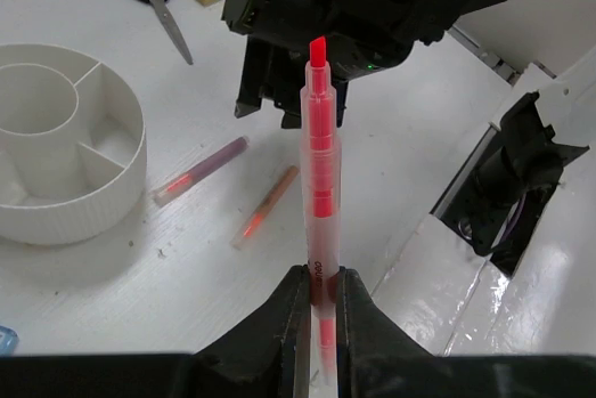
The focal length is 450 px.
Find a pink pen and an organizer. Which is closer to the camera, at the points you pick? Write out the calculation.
Pink pen: pixel (320, 141), depth ≈ 10.4 cm
Organizer: pixel (62, 141), depth ≈ 31.6 cm
Comparison: 10.4 < 31.6
Closer: pink pen
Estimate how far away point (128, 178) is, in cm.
34.3
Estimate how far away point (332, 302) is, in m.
0.140
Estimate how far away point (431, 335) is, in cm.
46.8
